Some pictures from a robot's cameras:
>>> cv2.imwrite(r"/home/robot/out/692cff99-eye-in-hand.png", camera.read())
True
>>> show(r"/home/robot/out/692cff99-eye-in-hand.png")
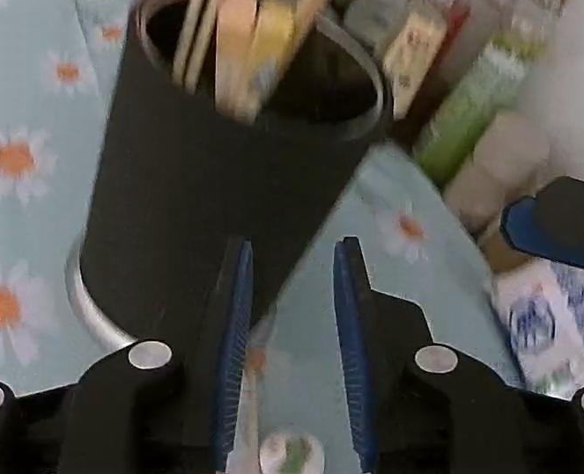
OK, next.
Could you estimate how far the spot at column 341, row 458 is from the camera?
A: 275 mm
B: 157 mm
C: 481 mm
A: 275 mm
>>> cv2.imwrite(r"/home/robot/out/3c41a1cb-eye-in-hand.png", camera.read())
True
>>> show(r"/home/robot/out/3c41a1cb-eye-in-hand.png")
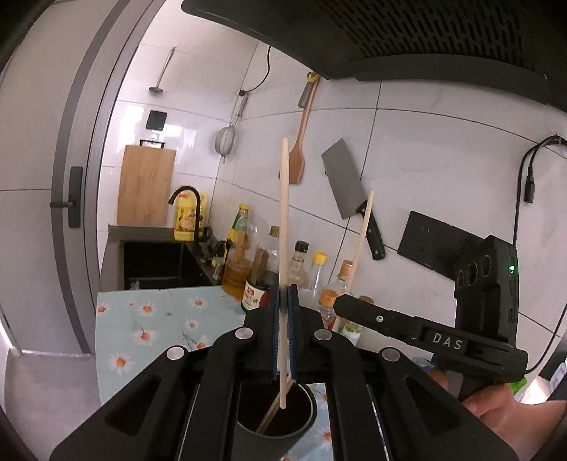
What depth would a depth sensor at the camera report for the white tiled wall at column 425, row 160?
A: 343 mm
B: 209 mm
A: 343 mm
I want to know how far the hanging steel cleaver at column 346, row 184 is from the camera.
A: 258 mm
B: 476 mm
B: 476 mm
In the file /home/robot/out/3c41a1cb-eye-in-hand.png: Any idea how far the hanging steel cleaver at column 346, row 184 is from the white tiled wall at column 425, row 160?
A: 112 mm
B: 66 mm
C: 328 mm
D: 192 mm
D: 192 mm
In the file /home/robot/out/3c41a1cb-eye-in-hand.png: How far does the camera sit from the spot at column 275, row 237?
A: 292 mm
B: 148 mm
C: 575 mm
C: 575 mm
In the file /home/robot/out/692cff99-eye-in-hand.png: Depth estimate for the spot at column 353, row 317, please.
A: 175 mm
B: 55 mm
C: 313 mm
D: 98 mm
D: 98 mm
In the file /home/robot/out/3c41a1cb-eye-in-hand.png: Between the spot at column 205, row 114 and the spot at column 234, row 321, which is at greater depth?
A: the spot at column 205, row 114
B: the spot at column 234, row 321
A: the spot at column 205, row 114
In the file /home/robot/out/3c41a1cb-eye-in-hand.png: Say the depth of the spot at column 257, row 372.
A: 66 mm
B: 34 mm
A: 66 mm
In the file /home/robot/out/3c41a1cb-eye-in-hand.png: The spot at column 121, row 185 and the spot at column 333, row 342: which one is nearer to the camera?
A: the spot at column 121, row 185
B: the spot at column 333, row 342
B: the spot at column 333, row 342
